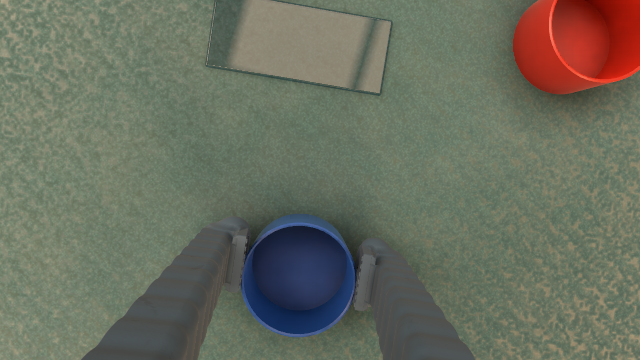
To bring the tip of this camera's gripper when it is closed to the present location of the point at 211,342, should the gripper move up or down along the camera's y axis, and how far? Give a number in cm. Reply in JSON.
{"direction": "down", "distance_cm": 7.2}

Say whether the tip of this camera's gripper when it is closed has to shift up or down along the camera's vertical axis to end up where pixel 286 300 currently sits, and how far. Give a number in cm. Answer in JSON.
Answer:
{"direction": "down", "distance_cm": 3.7}

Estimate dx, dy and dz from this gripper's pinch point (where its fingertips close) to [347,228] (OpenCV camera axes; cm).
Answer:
(3.6, -2.0, 3.2)

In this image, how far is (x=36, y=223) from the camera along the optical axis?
319mm

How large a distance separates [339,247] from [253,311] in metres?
0.085

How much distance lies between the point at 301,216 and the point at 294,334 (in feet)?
0.276

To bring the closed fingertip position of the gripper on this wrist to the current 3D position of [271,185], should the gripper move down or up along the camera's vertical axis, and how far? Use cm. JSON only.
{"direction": "up", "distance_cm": 5.5}

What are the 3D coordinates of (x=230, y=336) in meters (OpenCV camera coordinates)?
(-0.072, 0.126, 0.328)

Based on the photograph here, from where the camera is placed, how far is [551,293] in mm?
337

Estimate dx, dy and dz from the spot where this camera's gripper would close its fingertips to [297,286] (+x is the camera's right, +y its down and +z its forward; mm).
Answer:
(-5, 26, 29)

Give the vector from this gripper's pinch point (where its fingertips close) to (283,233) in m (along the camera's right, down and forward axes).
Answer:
(-0.016, -0.017, 0.026)

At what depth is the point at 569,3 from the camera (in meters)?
0.325

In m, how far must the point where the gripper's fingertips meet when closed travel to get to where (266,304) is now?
0.048

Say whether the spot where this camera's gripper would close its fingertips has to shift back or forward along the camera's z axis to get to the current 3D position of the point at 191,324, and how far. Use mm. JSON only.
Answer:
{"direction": "back", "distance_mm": 165}

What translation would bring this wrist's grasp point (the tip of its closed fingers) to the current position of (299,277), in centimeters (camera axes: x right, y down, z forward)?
(-0.3, 1.9, 2.9)

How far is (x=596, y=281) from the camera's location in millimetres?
339

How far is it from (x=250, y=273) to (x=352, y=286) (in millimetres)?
81

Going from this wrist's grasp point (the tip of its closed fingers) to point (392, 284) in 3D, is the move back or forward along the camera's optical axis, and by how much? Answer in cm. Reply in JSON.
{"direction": "back", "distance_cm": 8.4}

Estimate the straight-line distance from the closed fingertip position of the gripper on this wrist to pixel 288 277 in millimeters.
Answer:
36

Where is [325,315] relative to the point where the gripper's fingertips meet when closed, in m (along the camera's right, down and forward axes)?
(0.018, 0.041, 0.005)
